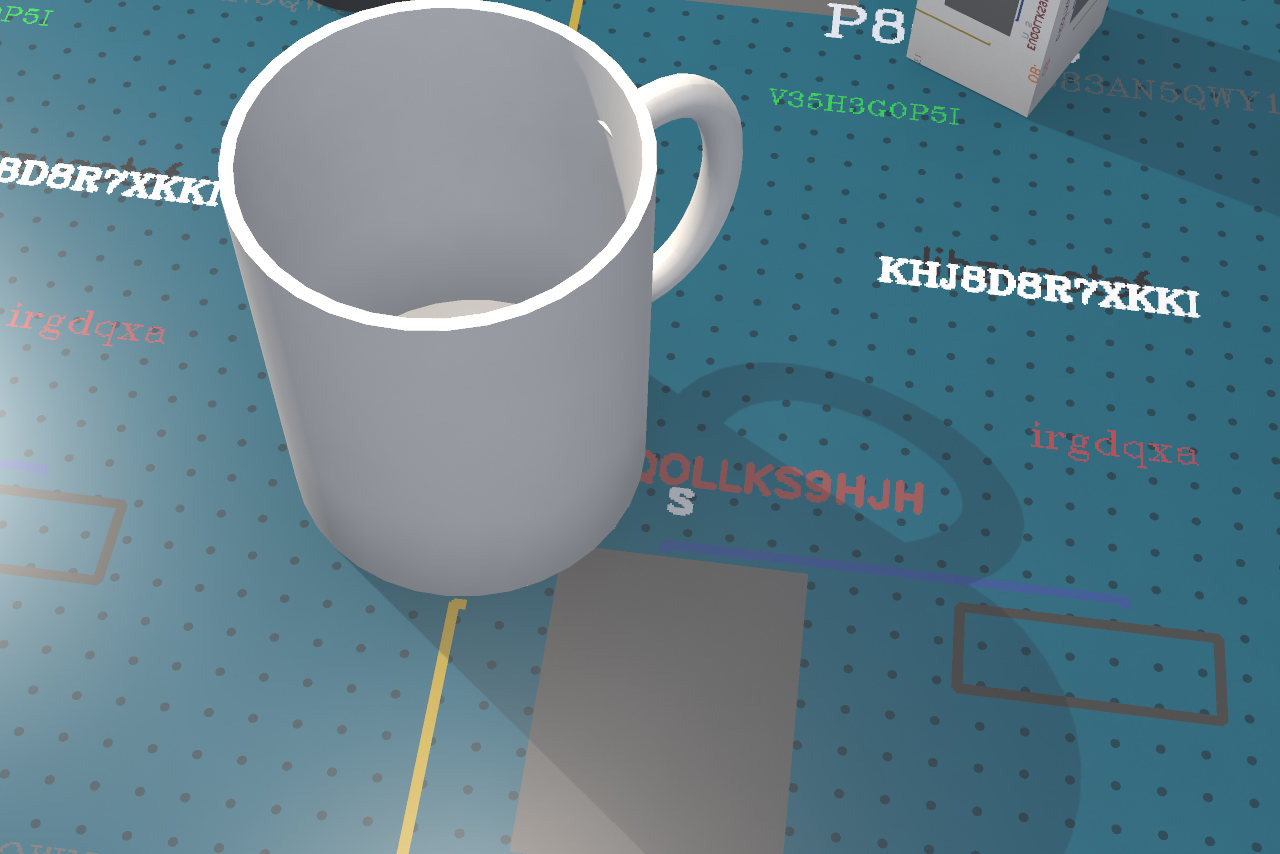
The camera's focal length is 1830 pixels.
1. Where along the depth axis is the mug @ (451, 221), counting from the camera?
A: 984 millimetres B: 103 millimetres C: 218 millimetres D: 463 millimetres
D
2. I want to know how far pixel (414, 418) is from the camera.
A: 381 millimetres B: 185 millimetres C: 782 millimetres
A
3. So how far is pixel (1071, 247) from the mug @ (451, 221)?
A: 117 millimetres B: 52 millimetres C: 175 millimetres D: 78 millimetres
C
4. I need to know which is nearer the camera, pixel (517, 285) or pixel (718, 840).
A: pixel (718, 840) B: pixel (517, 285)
A
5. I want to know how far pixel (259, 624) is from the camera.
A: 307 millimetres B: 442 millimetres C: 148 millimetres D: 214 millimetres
B
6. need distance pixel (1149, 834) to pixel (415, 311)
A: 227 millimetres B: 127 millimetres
A
